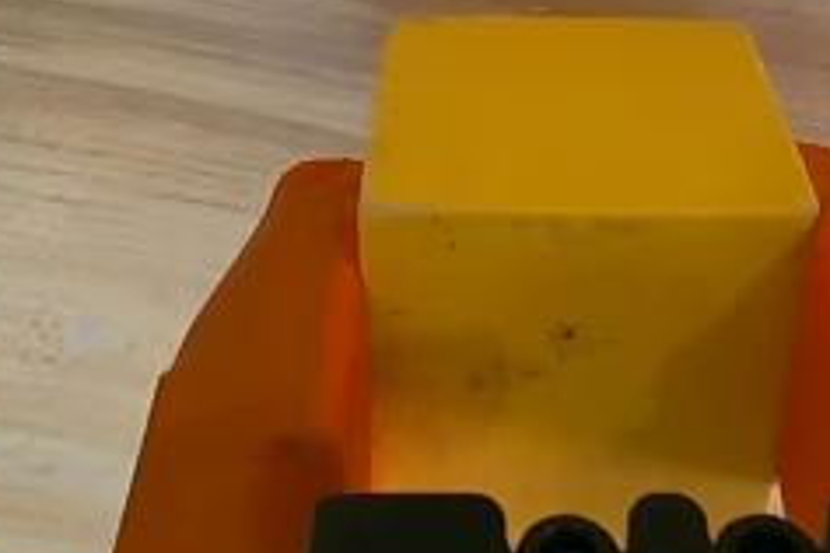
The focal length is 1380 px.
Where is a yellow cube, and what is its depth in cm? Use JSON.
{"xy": [586, 187], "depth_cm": 12.3}
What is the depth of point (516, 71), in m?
0.138
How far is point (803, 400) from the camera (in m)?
0.125
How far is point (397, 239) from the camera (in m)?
0.122
